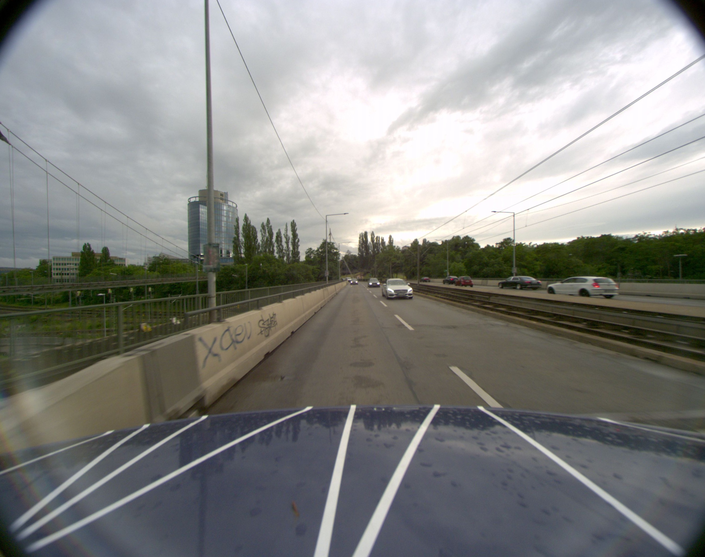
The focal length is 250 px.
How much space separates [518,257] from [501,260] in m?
8.81

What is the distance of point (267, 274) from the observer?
7408cm

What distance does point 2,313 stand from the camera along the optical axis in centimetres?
6265

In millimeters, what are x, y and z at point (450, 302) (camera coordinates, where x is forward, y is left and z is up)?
(16383, -6392, -1405)

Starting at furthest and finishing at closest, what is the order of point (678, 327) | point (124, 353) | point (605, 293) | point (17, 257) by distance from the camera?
point (17, 257) > point (605, 293) > point (678, 327) > point (124, 353)

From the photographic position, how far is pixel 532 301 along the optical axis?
17.5 metres

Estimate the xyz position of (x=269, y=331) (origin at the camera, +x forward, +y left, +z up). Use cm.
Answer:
(549, 187, -111)

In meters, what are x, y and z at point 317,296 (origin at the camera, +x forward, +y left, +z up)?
(12.59, 1.84, -0.78)

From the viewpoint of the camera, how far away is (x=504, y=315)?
11.8 m

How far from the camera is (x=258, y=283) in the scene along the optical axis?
76.2 metres

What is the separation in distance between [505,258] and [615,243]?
3449cm

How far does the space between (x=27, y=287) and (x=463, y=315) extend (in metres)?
56.2

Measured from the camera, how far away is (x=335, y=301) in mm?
17338

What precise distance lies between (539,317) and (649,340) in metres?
3.24

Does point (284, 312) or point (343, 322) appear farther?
point (343, 322)

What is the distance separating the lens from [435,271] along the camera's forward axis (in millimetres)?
73617

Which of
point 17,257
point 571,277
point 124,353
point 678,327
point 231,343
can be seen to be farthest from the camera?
point 571,277

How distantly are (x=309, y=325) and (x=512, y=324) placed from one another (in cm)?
697

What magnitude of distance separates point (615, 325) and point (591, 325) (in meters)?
0.84

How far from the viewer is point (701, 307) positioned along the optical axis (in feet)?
46.5

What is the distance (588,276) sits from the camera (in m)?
64.5

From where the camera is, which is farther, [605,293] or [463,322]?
[605,293]

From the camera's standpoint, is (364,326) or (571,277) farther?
(571,277)
